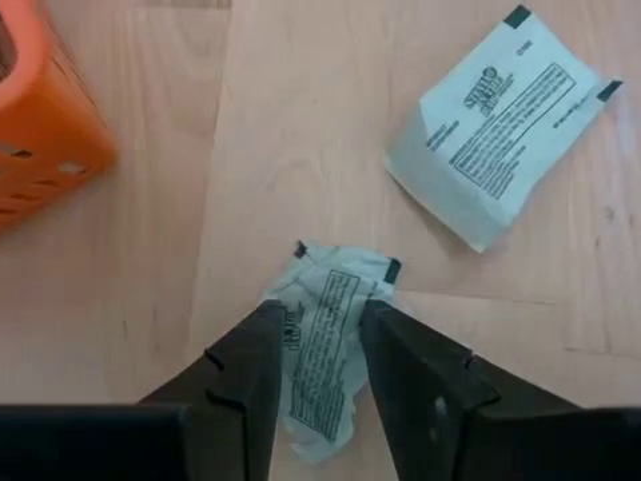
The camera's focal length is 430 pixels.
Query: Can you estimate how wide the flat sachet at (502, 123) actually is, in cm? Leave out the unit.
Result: 3.4
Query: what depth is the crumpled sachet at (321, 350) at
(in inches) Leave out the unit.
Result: 4.0
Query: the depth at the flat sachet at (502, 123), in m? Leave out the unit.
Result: 0.103
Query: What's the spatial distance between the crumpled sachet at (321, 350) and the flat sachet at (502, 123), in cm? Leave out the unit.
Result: 6.9
